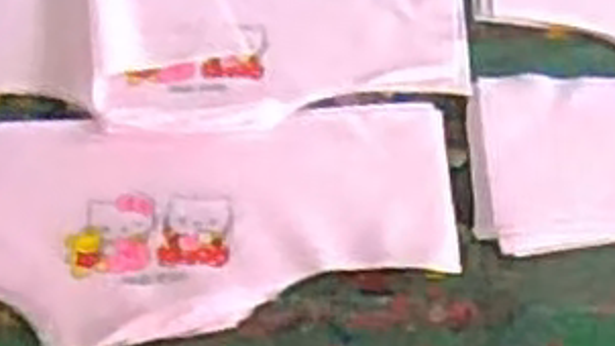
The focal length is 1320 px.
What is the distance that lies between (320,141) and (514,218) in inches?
4.73

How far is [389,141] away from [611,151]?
0.403ft

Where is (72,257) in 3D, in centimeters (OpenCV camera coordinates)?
(-12.0, 4.3, 68.1)

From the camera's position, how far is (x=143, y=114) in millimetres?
761

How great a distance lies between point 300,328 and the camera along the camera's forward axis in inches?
25.58

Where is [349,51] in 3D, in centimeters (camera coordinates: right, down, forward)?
(2.5, -7.3, 79.0)

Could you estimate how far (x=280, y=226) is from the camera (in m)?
0.692

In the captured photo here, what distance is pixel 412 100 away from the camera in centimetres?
76.6

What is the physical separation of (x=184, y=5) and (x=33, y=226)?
0.648 ft

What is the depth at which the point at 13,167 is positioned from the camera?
2.406 feet

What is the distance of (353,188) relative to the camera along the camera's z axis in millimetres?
711

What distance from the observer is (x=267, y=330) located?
650mm

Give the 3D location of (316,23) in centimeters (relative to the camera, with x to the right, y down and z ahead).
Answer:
(0.6, -9.2, 81.2)

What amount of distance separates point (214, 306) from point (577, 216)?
195 mm

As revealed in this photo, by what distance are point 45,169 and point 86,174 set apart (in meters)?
0.024

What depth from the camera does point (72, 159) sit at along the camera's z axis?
73.9cm

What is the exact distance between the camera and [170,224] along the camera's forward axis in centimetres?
69.6
